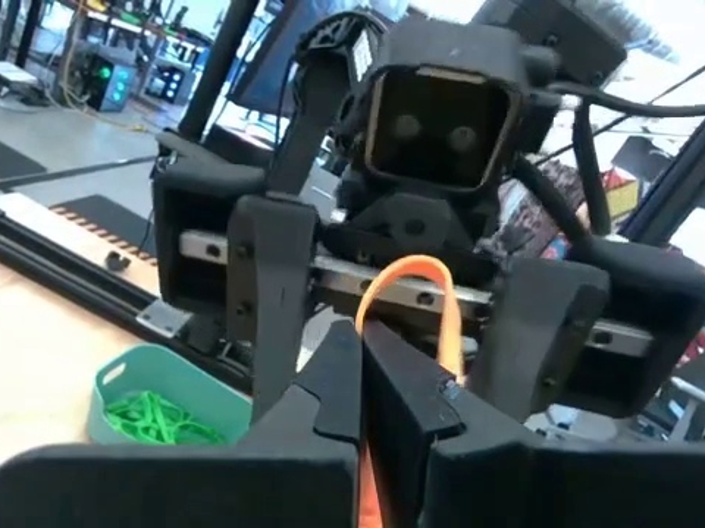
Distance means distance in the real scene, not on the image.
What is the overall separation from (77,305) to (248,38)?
62.2 cm

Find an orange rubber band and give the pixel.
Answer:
(407, 291)

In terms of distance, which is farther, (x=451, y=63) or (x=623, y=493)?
(x=451, y=63)

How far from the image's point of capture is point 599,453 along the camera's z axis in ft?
0.12

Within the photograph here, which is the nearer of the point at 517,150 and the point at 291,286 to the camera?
the point at 291,286

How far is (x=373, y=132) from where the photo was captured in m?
0.17

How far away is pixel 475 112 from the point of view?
15.8 centimetres

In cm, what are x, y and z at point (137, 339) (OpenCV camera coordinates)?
(-26.4, 9.2, 55.9)

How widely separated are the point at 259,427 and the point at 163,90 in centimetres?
510.9

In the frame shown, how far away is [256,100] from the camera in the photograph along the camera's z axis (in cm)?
82.9

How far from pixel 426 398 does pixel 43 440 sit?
433 millimetres

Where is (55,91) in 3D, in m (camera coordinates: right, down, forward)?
(-2.608, -1.516, 3.940)

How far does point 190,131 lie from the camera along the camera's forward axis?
961 millimetres

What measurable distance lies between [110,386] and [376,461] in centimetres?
42.0

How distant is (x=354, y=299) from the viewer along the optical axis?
0.18m

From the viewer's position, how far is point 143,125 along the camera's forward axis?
14.849 feet

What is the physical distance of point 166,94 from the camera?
14.913 feet

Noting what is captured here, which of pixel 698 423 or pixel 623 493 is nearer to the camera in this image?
pixel 623 493
